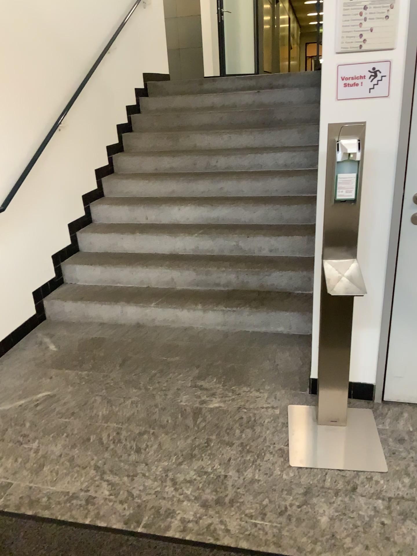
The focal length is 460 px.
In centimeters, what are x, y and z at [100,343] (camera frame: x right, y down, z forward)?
(-70, 46, 301)

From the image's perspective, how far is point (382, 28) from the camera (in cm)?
173

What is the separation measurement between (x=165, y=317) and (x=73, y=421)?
41.0 inches

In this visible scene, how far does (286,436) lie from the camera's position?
6.89ft

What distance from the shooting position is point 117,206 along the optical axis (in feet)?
13.1

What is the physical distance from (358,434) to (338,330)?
49 centimetres

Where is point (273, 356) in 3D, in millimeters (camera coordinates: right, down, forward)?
(391, 498, 2738)

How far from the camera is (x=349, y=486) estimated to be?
183 centimetres

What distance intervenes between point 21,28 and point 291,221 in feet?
7.40

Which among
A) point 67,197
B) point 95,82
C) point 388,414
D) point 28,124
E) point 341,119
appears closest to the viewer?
point 341,119

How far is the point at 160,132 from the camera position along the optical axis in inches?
190

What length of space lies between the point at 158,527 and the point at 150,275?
193cm

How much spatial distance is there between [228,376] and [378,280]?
981 mm

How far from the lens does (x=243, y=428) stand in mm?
2174

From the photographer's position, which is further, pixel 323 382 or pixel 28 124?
pixel 28 124

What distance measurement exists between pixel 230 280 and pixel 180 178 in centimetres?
135

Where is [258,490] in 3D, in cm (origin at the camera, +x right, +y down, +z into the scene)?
(20, 87, 183)

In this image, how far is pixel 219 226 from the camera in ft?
12.0

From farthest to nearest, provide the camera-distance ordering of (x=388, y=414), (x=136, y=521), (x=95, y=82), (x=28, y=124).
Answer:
(x=95, y=82)
(x=28, y=124)
(x=388, y=414)
(x=136, y=521)

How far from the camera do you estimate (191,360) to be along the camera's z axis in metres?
2.74

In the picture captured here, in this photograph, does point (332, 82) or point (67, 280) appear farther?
point (67, 280)

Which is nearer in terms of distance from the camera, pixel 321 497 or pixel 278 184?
pixel 321 497

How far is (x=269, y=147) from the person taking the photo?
13.8 feet
